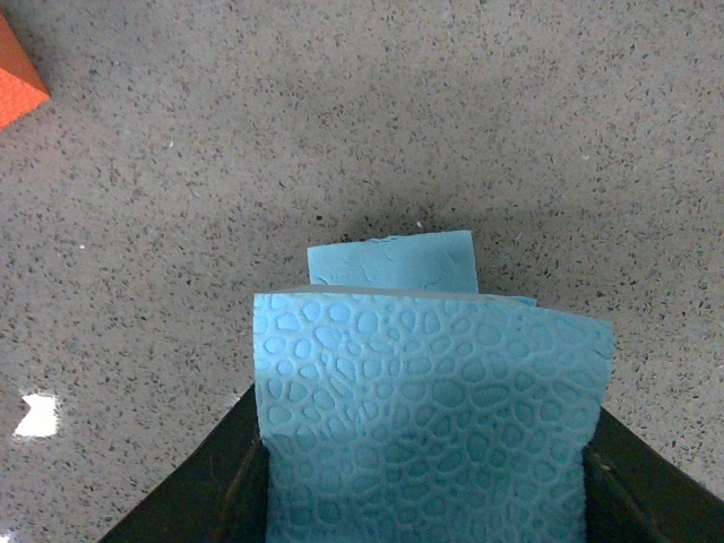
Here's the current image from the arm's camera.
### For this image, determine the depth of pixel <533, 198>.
about 22.3 cm

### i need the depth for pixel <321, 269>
about 16.1 cm

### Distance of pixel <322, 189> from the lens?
about 22.3 cm

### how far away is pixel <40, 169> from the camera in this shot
about 22.3 cm

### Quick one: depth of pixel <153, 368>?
about 21.8 cm

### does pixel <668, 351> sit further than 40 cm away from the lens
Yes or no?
no

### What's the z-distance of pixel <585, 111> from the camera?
about 22.5 cm

